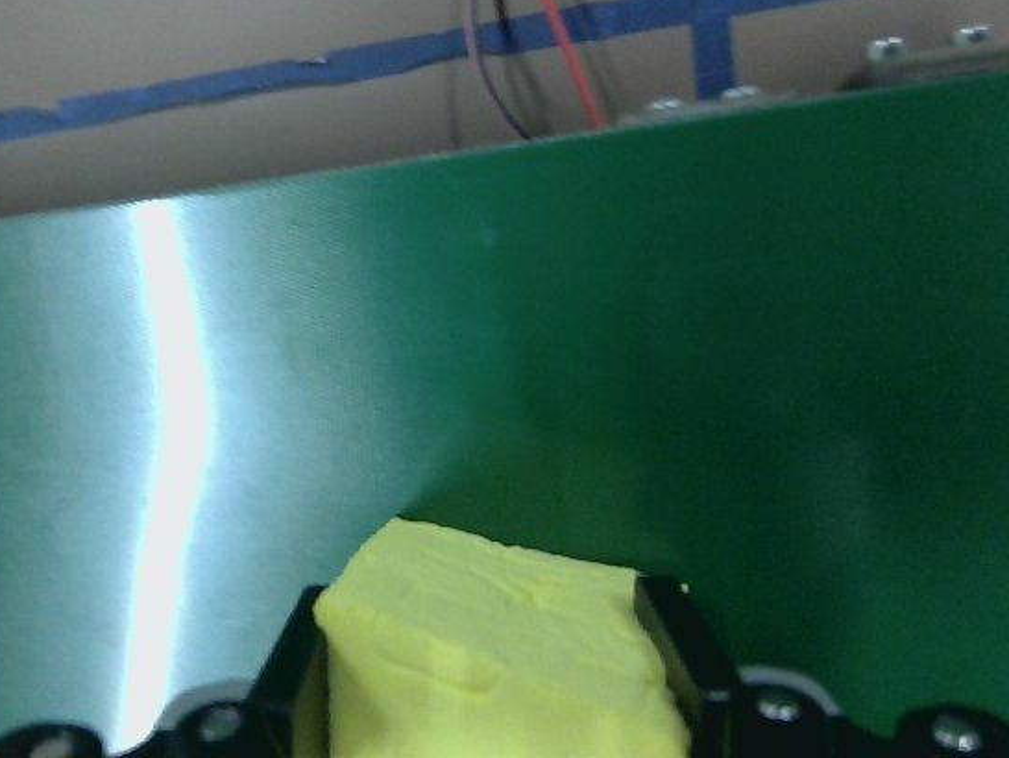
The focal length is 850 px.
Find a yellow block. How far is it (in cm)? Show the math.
Location: (477, 679)
Endpoints: (328, 638), (647, 638)
Span in pixels = 647 - 328 = 319 px
Actual span: about 5.3 cm
Distance from the camera = focal length * actual span / span in pixels = 850 * 5.3 / 319 = 14.1 cm
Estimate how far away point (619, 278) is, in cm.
17.0
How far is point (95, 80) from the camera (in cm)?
27.0
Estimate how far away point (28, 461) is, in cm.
20.1
